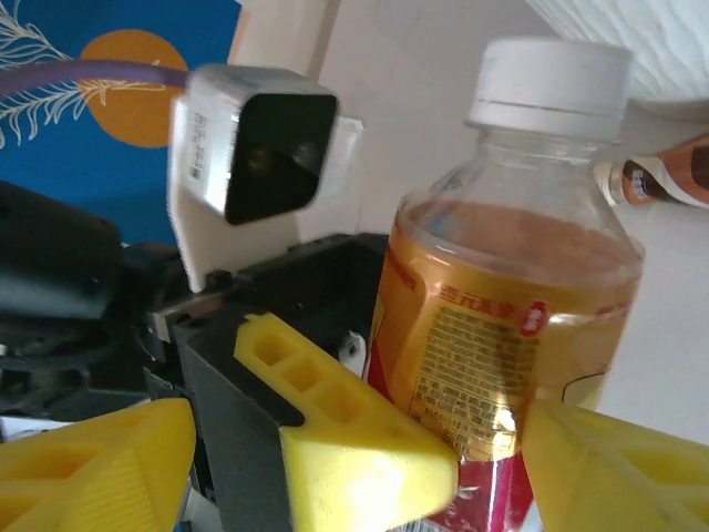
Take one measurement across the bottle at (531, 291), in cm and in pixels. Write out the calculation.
Actual span ≈ 5.2 cm
Edge pixels: (386, 259), (627, 313)
Apparent span = √((627 − 386)² + (313 − 259)²) = 247 px
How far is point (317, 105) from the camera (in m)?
0.134
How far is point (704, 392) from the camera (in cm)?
28.4
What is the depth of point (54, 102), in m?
0.567
